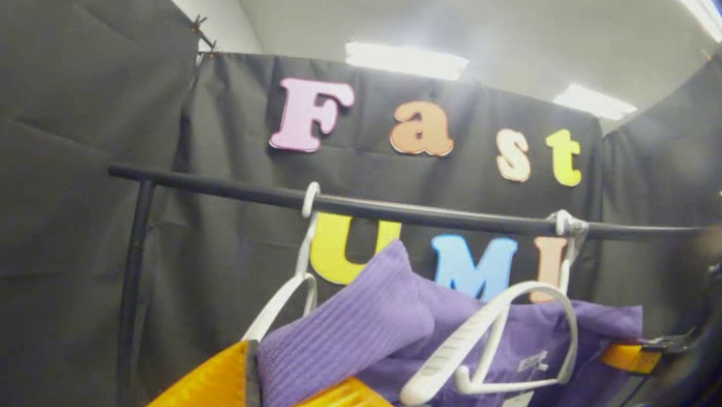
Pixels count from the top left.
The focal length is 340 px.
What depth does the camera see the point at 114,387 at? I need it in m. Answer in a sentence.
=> The camera is 0.68 metres from the point at 114,387.
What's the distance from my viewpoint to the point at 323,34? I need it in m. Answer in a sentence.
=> That's 2.86 metres.
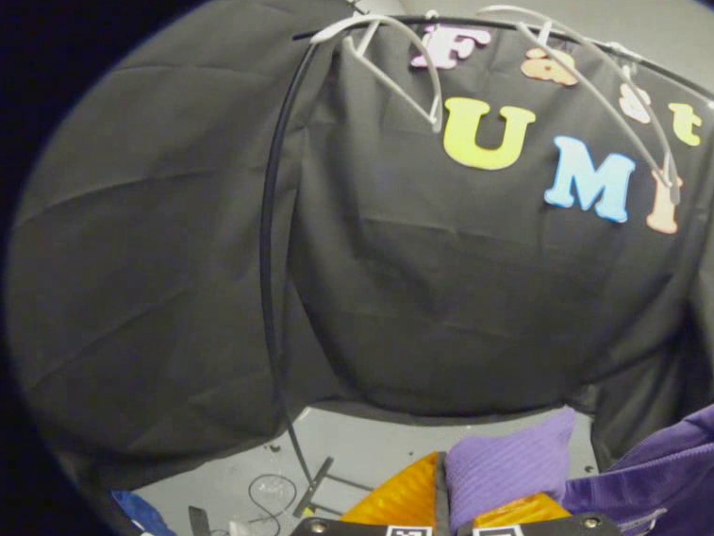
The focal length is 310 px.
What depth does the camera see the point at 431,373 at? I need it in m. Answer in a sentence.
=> The camera is 1.14 metres from the point at 431,373.
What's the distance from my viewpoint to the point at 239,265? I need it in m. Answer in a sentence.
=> That's 0.99 metres.
